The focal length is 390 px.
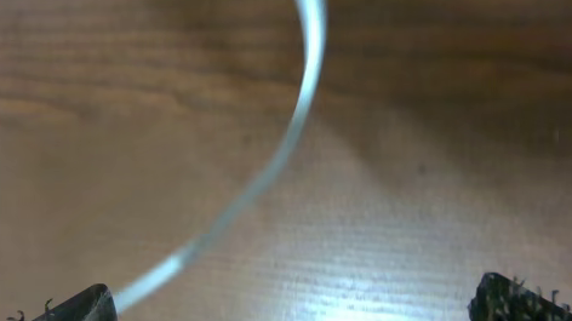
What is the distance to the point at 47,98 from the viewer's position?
0.894 ft

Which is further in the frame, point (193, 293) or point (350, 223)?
point (193, 293)

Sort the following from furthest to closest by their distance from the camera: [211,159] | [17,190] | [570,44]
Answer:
[17,190], [211,159], [570,44]

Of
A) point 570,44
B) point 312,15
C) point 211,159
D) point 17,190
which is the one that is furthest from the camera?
point 17,190

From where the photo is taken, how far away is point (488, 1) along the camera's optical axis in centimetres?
16.9

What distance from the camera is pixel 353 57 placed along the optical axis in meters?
0.191

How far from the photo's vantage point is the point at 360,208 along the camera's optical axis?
18.6cm

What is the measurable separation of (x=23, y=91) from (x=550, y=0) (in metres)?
0.320

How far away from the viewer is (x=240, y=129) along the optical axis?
0.698 ft

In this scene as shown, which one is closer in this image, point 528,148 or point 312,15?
point 528,148

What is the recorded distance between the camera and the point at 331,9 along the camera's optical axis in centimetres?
19.6

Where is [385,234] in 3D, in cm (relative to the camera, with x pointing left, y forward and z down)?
(-4.6, 18.1, 3.4)

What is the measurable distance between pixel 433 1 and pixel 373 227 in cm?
10.5

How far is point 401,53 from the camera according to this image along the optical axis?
0.597 ft

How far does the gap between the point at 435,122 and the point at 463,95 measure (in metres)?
0.016

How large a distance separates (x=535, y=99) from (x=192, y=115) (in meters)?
0.168

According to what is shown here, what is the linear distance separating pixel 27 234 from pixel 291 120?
0.216 meters

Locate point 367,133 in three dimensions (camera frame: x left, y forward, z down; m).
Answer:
(-0.039, 0.187, -0.012)

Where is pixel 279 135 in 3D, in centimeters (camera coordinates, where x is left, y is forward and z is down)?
(0.3, 20.4, -1.3)

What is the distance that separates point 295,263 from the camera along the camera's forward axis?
0.649 feet

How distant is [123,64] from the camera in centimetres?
24.7

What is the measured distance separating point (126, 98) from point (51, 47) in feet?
0.263

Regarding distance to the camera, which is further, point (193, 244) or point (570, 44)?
point (193, 244)
